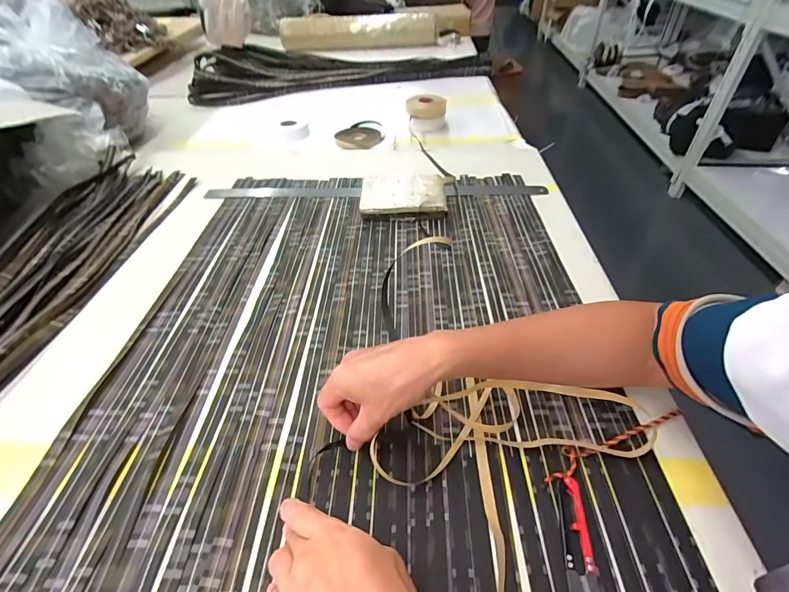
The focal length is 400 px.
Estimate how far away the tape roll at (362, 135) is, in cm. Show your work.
Edge pixels: (336, 144), (383, 128)
Physical size ~ 11.6 cm
Size in pixels = sqrt((383 - 336)**2 + (144 - 128)**2) = 50 px
Depth = focal length * physical size / size in pixels = 400 * 11.6 / 50 = 92.8 cm
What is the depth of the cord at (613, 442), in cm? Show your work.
Edge pixels: (545, 482), (679, 411)
Physical size ~ 14.3 cm
Size in pixels = sqrt((679 - 545)**2 + (482 - 411)**2) = 152 px
Depth = focal length * physical size / size in pixels = 400 * 14.3 / 152 = 37.6 cm
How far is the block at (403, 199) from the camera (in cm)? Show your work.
Edge pixels: (359, 197), (446, 196)
Physical size ~ 15.0 cm
Size in pixels = sqrt((446 - 359)**2 + (197 - 196)**2) = 87 px
Depth = focal length * physical size / size in pixels = 400 * 15.0 / 87 = 69.0 cm
